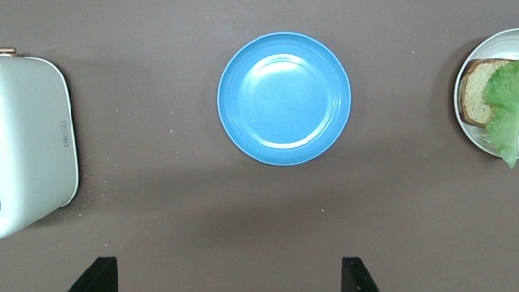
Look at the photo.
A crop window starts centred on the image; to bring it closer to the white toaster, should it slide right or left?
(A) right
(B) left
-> B
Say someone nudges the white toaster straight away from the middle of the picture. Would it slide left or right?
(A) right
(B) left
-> B
